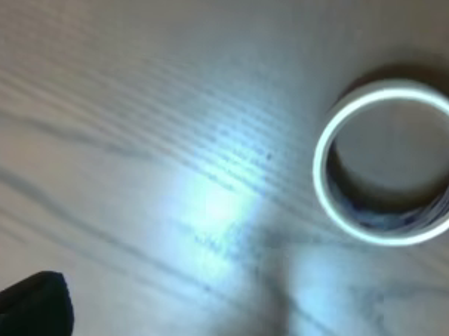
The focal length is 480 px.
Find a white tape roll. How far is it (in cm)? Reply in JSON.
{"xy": [412, 227], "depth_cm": 27.4}
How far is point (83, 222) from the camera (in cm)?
31.2
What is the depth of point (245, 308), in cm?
32.2
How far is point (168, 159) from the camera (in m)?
0.294
